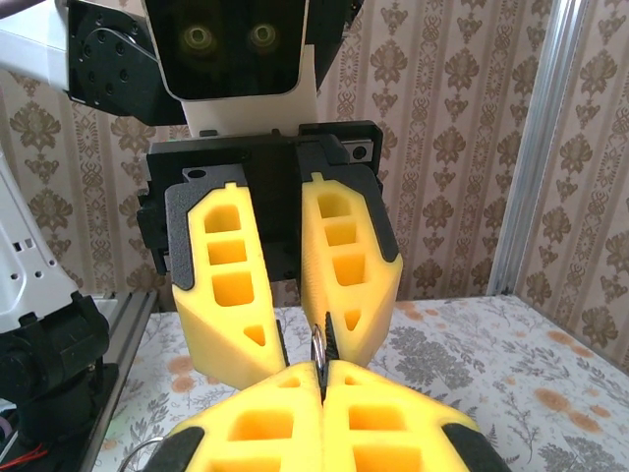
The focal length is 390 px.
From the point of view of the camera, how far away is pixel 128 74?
21.3 cm

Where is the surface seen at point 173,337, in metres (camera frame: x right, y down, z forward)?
(-0.219, 0.155, 0.582)

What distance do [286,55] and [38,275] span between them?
0.351m

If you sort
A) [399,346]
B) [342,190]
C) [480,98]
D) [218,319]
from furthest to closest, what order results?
1. [480,98]
2. [399,346]
3. [342,190]
4. [218,319]

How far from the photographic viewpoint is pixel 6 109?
56.7 cm

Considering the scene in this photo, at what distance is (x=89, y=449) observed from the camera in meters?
0.388

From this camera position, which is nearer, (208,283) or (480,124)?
(208,283)

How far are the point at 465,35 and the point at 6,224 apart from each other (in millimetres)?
722

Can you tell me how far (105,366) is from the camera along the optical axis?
0.501 m

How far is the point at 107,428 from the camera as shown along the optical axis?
0.420 metres

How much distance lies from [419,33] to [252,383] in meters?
0.703

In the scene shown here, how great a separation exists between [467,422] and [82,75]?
264mm

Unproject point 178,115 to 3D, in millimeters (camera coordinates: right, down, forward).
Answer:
(-80, -69, 220)

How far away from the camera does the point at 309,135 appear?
0.505ft

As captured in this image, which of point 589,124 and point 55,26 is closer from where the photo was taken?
point 55,26

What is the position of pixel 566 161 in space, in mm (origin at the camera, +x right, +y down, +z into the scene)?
(469, -139, 714)

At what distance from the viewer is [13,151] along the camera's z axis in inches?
23.09

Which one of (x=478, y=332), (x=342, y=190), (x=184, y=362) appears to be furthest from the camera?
(x=478, y=332)

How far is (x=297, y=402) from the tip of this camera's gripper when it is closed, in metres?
0.024

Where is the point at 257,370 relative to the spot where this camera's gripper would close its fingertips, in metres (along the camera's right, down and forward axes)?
(-0.016, -0.002, 0.003)

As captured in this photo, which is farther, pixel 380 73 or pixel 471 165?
pixel 471 165

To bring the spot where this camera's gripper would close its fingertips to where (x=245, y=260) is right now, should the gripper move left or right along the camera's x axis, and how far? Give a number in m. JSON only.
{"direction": "left", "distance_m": 0.023}

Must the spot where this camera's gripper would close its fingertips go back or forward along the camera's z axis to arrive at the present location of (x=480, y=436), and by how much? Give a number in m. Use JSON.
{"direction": "back", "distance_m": 0.034}

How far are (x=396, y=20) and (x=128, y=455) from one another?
2.350 ft

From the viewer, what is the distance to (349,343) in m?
0.100

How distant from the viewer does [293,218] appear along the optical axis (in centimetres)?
15.9

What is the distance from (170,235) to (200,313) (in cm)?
2.8
